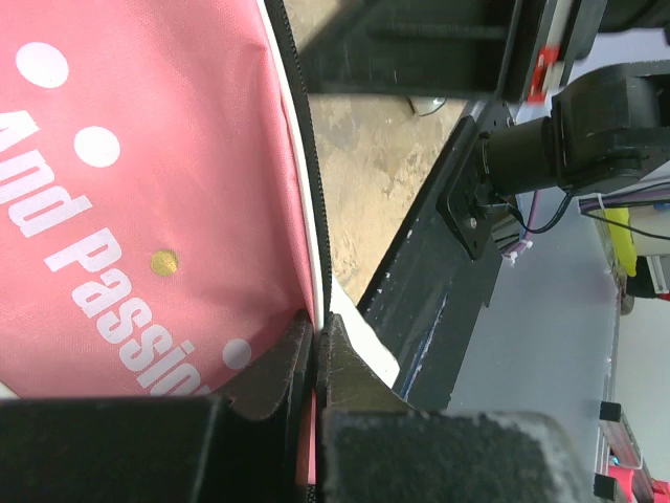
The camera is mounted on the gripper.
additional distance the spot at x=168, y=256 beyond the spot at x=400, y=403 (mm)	50
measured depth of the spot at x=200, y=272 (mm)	128
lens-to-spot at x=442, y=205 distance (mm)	332
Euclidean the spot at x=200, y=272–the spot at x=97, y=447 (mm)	102
